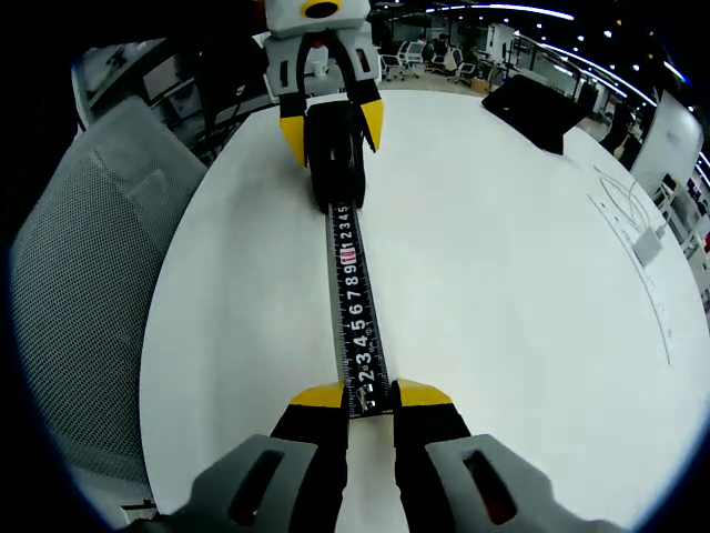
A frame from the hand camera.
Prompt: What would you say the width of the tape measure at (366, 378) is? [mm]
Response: 24mm, roughly.

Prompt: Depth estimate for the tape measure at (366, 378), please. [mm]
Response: Roughly 117mm from the viewpoint.

